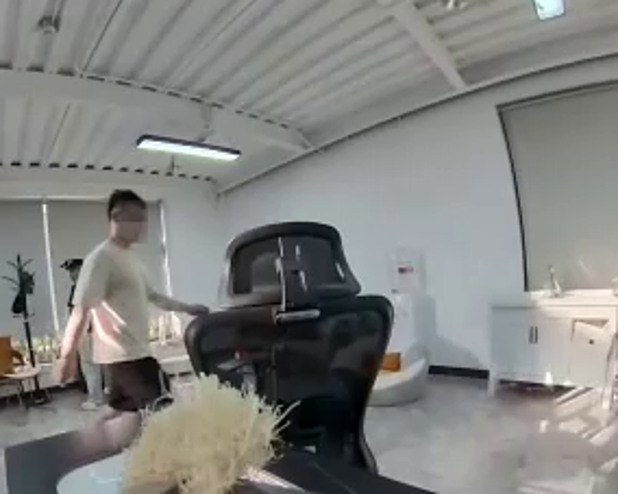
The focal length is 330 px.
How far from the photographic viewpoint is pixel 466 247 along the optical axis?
325.8 centimetres

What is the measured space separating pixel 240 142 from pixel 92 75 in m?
2.069

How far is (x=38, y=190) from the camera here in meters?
3.225

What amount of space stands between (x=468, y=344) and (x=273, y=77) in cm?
307.5

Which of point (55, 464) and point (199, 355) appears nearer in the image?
point (55, 464)

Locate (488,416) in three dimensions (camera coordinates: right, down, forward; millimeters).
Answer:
(1375, 1151, 2159)

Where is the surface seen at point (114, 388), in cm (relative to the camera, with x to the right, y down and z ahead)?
(-94.5, 68.0, 131.5)

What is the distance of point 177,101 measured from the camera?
9.239ft

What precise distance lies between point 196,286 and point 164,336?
0.943m

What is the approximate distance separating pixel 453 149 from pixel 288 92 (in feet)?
5.576

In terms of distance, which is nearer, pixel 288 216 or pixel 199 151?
pixel 199 151

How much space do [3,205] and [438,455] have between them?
16.251 ft

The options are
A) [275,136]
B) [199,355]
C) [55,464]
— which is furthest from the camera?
[275,136]

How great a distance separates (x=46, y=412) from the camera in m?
2.298

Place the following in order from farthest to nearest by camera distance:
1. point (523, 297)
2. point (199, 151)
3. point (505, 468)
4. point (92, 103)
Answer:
point (199, 151)
point (523, 297)
point (92, 103)
point (505, 468)

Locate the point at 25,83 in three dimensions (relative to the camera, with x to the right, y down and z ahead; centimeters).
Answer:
(-194.2, -133.7, 179.2)

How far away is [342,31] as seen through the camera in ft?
8.113

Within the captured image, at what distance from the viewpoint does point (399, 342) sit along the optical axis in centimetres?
314.3

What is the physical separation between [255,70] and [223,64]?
30.5cm

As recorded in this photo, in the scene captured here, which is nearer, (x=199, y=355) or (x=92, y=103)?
(x=199, y=355)

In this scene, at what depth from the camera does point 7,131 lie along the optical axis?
2409mm

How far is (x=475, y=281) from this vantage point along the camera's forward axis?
10.434 feet

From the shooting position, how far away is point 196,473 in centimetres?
7.3
